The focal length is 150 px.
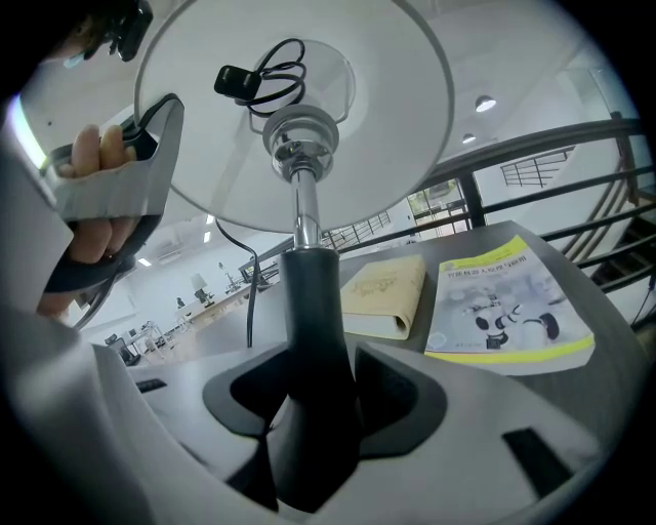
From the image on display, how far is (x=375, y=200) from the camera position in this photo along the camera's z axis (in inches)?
6.06

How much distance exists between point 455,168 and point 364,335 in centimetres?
67.7

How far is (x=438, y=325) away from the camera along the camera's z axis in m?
0.17

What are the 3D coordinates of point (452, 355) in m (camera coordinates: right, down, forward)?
(0.131, 0.099, 0.123)

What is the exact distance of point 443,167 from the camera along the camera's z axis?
473 millimetres

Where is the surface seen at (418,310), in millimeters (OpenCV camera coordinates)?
(153, 82, 236)

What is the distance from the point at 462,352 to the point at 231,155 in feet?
1.03

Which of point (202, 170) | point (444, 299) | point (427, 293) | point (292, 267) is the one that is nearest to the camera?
point (292, 267)

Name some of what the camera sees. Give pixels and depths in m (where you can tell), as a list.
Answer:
- beige booklet (384, 292): 0.258 m
- yellow-edged magazine (507, 303)
- black stem (309, 298): 0.082 m

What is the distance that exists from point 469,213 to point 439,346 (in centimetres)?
63.9

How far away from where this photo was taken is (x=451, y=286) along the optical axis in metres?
0.22

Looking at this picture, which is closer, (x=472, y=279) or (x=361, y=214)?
(x=361, y=214)

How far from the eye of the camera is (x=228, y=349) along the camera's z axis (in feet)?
1.22

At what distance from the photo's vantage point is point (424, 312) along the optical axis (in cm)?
22.4

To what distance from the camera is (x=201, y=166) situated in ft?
0.38

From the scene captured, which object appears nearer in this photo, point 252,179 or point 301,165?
point 301,165

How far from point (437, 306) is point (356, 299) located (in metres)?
0.14

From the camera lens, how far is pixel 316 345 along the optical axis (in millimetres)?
79
